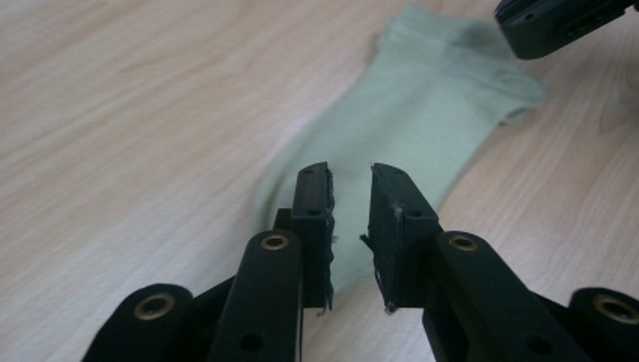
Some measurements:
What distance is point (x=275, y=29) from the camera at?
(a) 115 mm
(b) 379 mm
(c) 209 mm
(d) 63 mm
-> c
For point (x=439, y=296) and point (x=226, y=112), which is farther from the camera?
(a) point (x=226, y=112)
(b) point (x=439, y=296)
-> a
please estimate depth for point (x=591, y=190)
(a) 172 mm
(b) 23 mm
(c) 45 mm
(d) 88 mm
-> a
